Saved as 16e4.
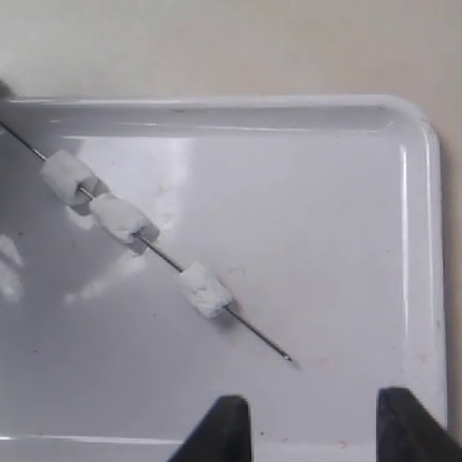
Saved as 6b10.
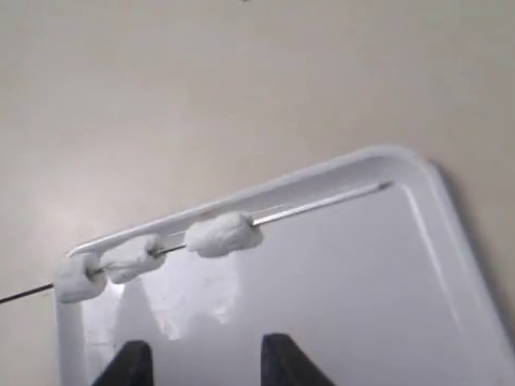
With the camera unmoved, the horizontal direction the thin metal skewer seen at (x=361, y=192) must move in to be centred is left.
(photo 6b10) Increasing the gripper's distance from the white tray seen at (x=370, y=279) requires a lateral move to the left.
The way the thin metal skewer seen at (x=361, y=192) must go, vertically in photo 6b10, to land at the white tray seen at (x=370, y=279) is down.
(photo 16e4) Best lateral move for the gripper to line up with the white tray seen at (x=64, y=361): left.
